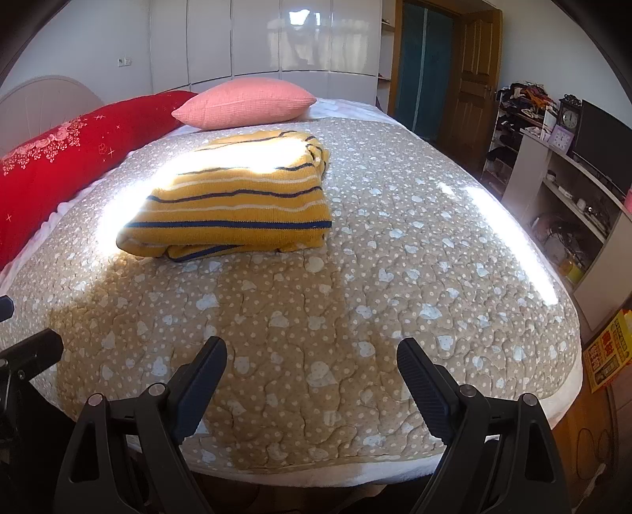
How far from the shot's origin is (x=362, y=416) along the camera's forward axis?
12.9 centimetres

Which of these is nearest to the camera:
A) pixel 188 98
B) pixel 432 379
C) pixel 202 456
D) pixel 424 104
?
pixel 432 379

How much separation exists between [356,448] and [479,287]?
0.178 m

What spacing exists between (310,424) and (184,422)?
89 millimetres

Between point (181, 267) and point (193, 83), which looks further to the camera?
point (193, 83)

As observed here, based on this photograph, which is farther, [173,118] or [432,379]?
[173,118]

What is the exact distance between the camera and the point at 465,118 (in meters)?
1.894

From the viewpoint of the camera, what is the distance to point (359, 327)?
0.164 m

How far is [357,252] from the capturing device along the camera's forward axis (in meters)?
0.217

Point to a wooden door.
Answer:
(474, 71)

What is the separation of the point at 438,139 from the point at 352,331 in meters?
3.395

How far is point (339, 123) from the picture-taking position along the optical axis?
1.993 feet

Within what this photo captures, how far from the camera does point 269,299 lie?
0.179 metres

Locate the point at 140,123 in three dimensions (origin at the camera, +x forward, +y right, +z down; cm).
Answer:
(53.6, -57.0, -49.2)

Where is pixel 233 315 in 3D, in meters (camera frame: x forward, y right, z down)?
(0.167, -0.057, 0.031)

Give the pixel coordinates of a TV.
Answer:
[602, 145]

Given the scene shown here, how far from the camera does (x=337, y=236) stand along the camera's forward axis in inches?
9.17

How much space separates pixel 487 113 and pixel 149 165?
2.692 metres

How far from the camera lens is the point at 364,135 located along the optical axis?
0.514 metres
